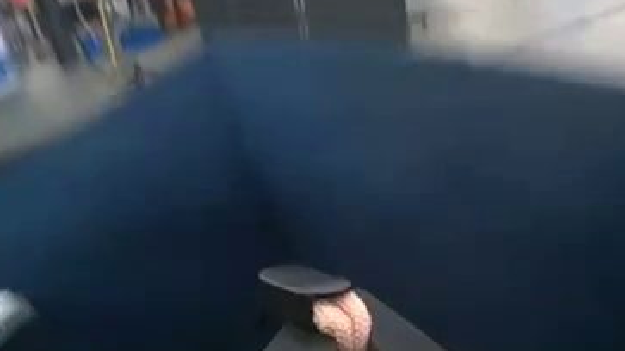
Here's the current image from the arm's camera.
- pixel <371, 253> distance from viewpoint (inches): 14.1
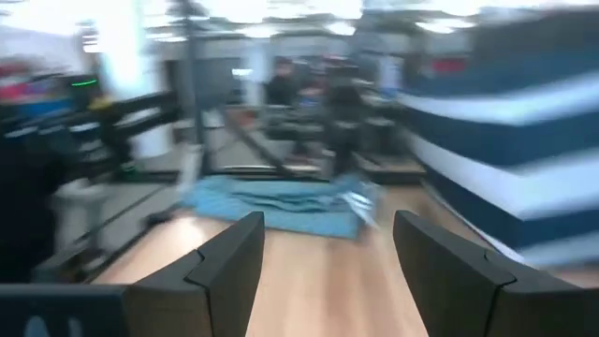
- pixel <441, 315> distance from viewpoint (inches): 3.0
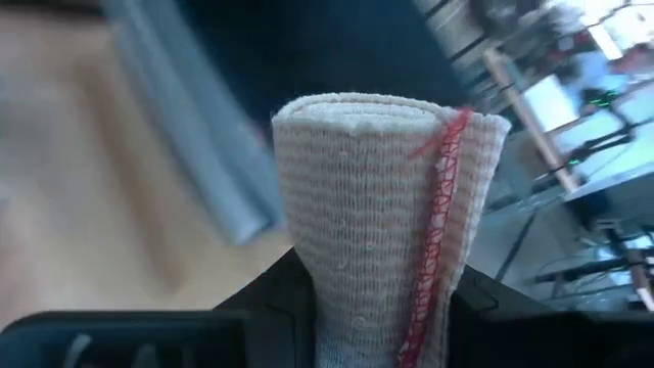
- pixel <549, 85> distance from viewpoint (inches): 92.8
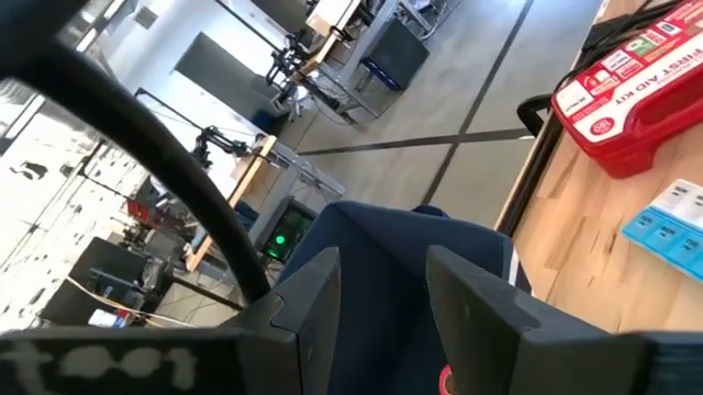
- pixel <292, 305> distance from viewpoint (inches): 2.7
